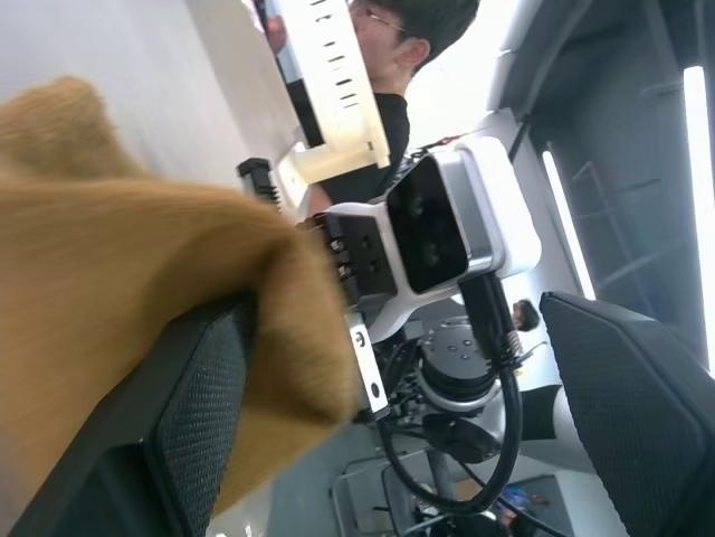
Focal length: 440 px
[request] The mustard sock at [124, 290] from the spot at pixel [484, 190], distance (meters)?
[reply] The distance is about 0.104 m.
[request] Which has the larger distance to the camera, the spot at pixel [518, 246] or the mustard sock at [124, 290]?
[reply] the spot at pixel [518, 246]
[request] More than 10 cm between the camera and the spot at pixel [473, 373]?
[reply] Yes.
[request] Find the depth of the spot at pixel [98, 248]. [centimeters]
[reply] Depth: 7.6 cm.
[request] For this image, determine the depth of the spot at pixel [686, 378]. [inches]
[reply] 2.5 in from the camera.
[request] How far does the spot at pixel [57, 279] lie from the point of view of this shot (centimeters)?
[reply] About 7.7 cm from the camera.
